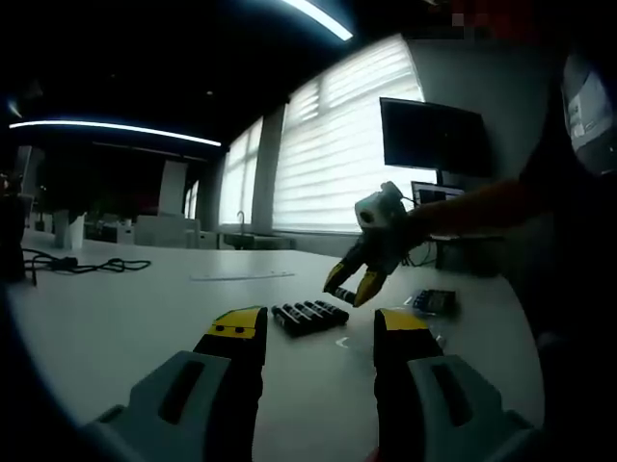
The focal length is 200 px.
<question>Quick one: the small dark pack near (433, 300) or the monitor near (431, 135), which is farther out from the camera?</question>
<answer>The monitor, it's more distant.</answer>
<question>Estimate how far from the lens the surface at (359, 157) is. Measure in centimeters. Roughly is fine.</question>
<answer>Approximately 160 centimeters.</answer>
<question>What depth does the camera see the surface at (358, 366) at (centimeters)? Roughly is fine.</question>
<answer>The camera is 17 centimeters from the surface at (358, 366).</answer>
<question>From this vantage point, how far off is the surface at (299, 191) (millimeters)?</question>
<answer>Close to 2130 millimeters.</answer>
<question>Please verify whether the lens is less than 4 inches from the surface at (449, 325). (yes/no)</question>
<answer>no</answer>
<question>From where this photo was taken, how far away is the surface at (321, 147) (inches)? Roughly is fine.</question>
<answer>76 inches from the camera.</answer>
